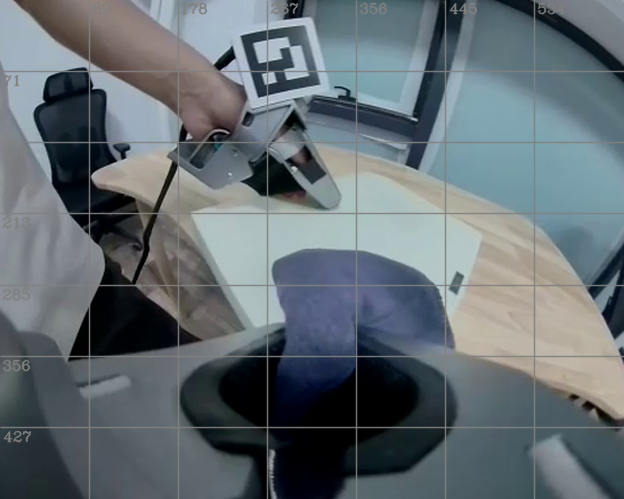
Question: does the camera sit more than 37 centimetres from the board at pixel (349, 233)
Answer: no

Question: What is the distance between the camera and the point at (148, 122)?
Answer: 110.1 centimetres

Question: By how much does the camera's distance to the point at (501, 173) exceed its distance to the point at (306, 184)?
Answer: 58.5 centimetres

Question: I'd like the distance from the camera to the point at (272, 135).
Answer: 13.7 centimetres

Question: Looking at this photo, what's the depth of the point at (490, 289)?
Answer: 24.3 centimetres

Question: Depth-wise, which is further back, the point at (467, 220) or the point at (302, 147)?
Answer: the point at (467, 220)

